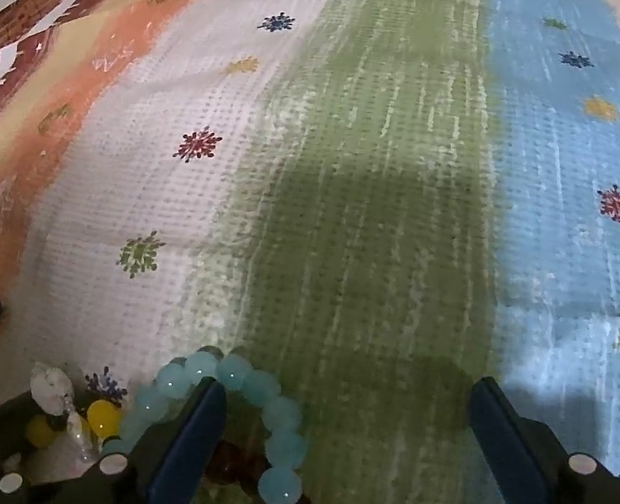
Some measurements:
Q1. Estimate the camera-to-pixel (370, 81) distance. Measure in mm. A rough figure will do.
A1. The distance from the camera to pixel (370, 81) is 181 mm.

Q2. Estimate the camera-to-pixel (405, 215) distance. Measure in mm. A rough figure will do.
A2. The distance from the camera to pixel (405, 215) is 139 mm.

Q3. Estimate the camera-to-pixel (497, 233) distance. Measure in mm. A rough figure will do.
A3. The distance from the camera to pixel (497, 233) is 130 mm.

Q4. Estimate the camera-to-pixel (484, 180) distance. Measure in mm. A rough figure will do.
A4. The distance from the camera to pixel (484, 180) is 142 mm.

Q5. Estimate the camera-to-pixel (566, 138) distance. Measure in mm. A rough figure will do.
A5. The distance from the camera to pixel (566, 138) is 148 mm.

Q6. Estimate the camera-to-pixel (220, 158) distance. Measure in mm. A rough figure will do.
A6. The distance from the camera to pixel (220, 158) is 168 mm.

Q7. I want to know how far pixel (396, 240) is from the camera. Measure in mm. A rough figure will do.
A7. The estimated depth of pixel (396, 240) from the camera is 135 mm.

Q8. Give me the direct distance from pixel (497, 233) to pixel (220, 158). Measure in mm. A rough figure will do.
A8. The Euclidean distance from pixel (497, 233) to pixel (220, 158) measures 118 mm.

